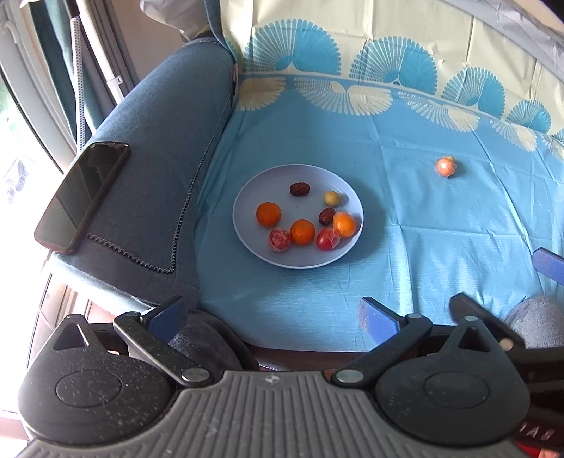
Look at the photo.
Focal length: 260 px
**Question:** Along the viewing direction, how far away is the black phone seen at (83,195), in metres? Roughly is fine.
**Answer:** 0.24 m

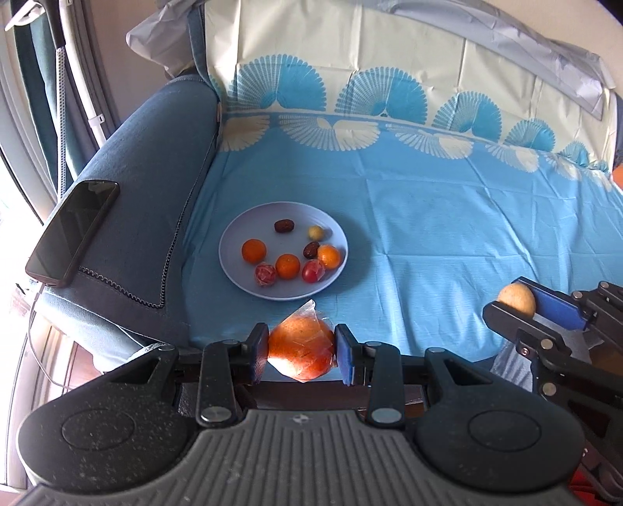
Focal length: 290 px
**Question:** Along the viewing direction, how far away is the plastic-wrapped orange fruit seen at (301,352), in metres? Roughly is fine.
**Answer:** 0.13 m

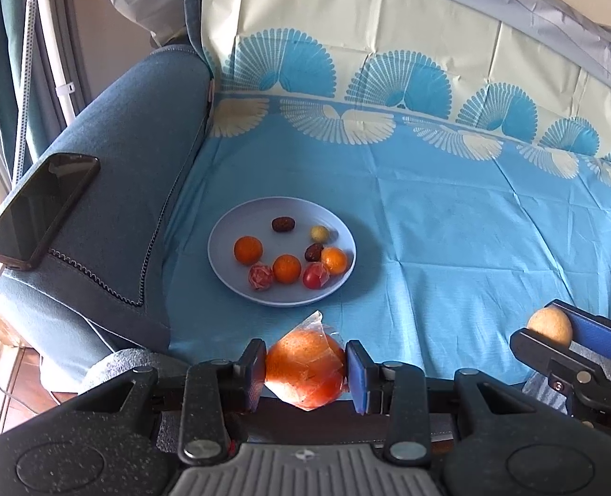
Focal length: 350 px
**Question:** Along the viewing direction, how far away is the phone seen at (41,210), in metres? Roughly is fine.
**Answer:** 0.27 m

